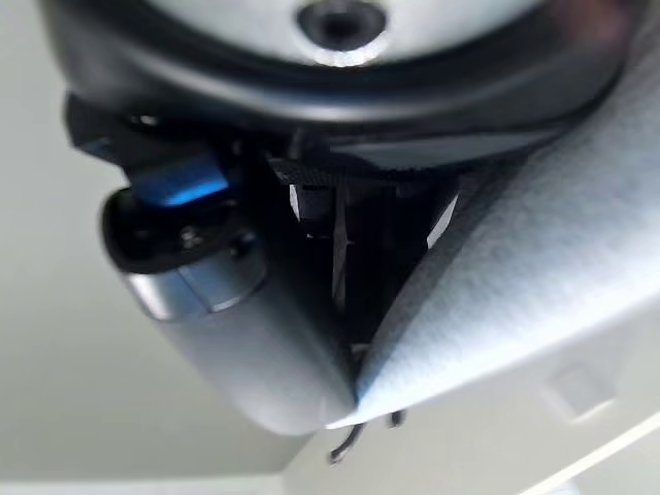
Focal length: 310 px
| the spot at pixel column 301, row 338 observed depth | 7.7 cm |
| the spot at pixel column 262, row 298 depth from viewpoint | 6.8 cm |
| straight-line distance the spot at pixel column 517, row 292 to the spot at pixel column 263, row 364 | 6.1 cm |
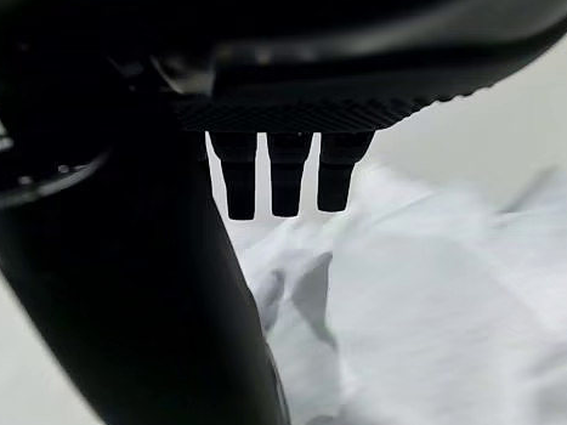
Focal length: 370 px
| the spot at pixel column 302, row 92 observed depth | 6.3 cm |
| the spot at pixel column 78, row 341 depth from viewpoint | 6.0 cm |
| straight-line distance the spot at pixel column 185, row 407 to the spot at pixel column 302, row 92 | 6.5 cm |
